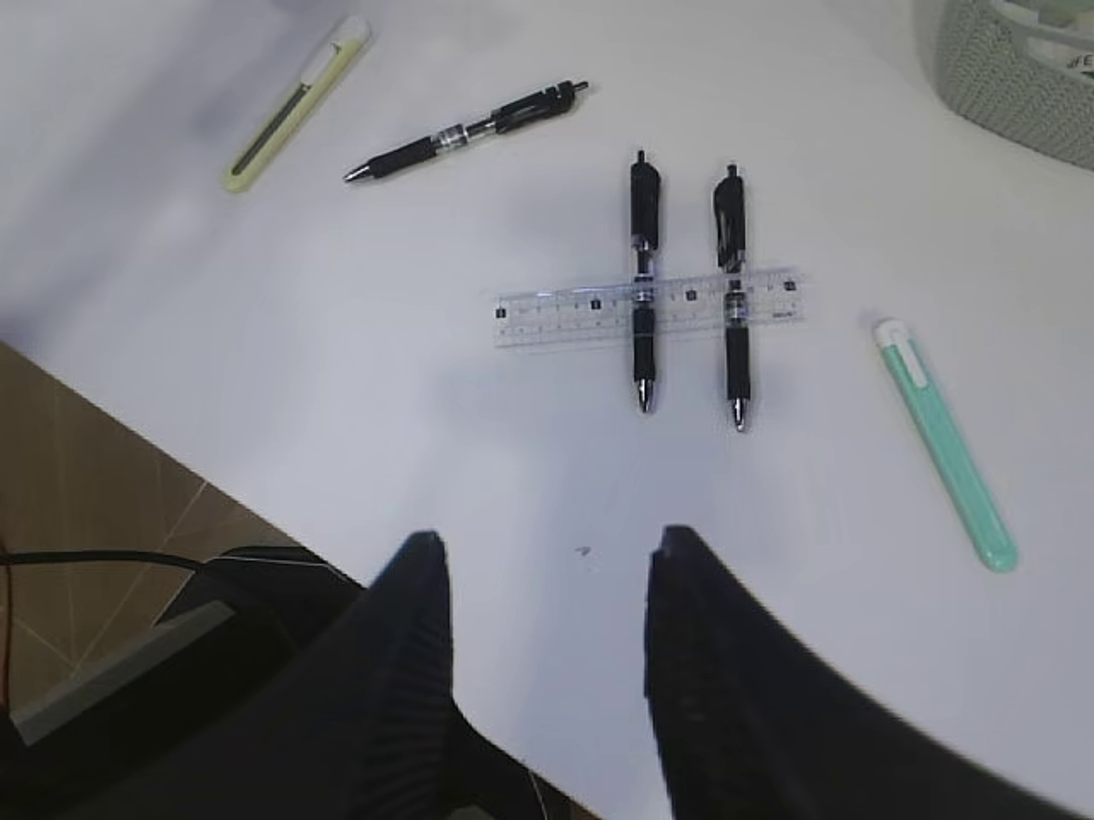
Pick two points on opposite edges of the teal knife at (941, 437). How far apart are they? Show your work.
Actual size ≈ 13.0 cm
Endpoints: (884, 321), (1007, 571)
Size in the image = √((1007 - 884)² + (571 - 321)²) = 279 px
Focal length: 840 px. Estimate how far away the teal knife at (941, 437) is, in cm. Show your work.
Distance from the camera = focal length · actual size / size in the image = 840 · 13.0 / 279 = 39.1 cm
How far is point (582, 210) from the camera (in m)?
0.467
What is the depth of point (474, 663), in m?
0.407
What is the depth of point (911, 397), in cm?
41.3
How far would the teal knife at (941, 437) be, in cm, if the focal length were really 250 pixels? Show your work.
Distance from the camera = focal length · actual size / size in the image = 250 · 13.0 / 279 = 11.6 cm
